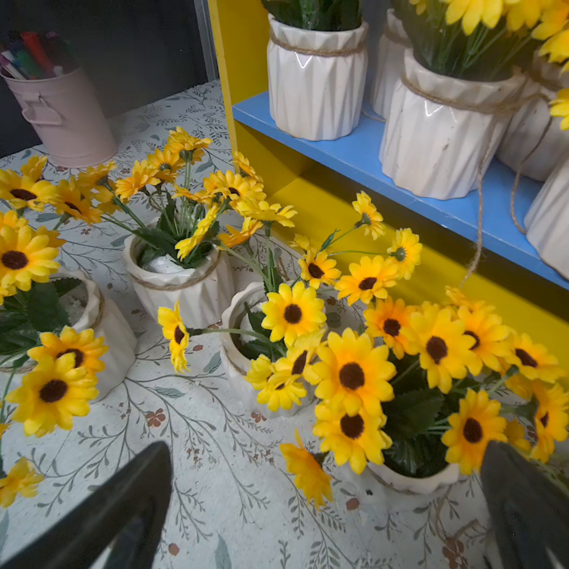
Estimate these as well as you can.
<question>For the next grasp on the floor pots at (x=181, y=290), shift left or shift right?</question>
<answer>left</answer>
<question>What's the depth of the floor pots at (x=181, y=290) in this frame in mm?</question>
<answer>283 mm</answer>
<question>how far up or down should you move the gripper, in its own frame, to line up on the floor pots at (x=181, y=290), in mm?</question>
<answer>down by 47 mm</answer>
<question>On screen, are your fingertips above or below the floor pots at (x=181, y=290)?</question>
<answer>below</answer>
